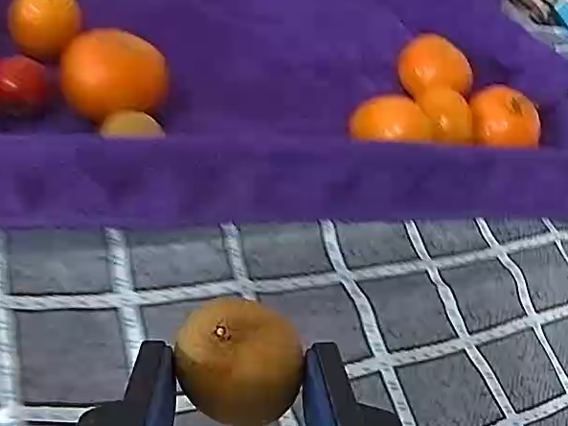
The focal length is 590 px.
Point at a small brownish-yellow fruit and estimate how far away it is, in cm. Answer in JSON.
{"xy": [237, 373], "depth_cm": 10.6}
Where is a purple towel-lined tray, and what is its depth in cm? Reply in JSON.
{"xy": [229, 197], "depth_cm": 20.7}
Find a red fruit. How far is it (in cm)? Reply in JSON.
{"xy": [18, 82], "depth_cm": 20.9}
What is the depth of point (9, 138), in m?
0.171
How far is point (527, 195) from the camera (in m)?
0.258
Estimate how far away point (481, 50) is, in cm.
34.3
